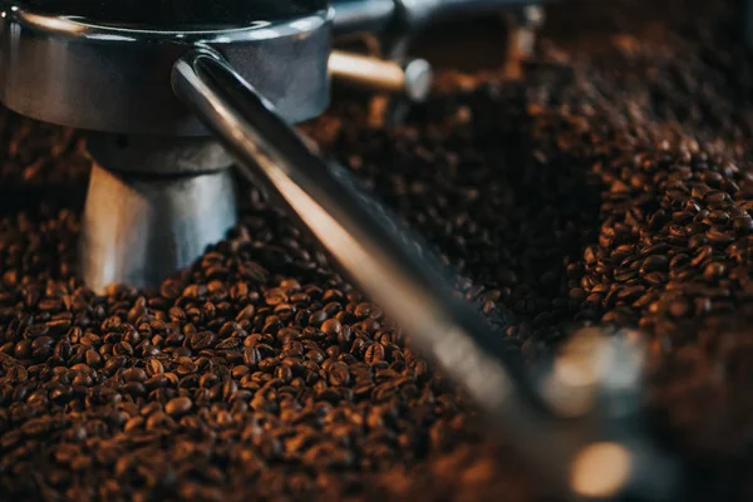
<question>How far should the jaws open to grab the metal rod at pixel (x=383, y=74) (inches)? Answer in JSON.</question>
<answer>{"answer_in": 0.6}</answer>
